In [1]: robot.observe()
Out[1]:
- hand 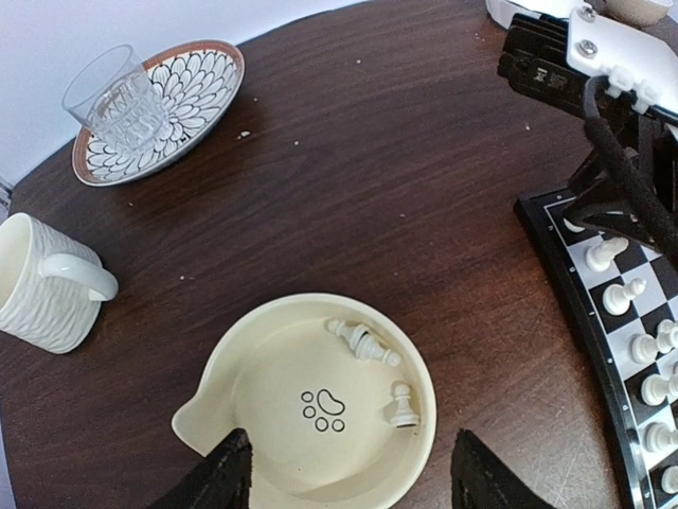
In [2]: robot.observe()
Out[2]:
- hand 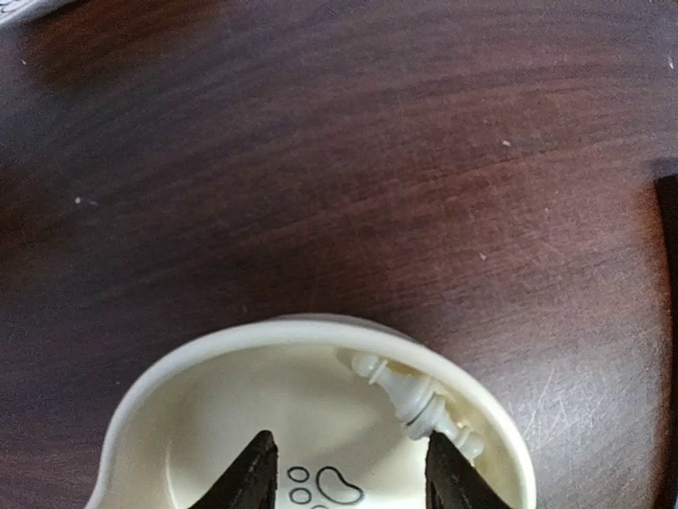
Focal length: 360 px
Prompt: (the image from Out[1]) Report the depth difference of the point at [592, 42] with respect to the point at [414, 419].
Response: -9.3 cm.

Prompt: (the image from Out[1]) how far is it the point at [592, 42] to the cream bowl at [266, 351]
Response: 22.3 cm.

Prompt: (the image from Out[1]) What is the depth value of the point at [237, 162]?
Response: 29.0 cm.

